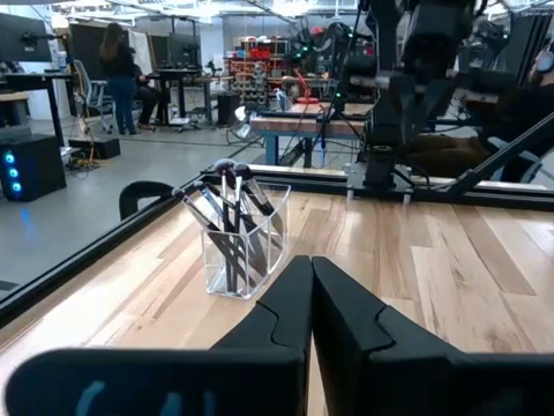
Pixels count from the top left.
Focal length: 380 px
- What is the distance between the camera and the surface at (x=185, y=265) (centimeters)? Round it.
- That's 48 cm.
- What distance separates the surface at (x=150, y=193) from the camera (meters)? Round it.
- The surface at (x=150, y=193) sits about 0.67 m away.
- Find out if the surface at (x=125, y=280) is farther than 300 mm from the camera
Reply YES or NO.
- YES
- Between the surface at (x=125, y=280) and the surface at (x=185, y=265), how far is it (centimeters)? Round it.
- About 7 cm.
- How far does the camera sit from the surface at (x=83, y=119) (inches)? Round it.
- Maybe 159 in.
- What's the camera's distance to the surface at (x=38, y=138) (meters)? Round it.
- Around 3.02 m.
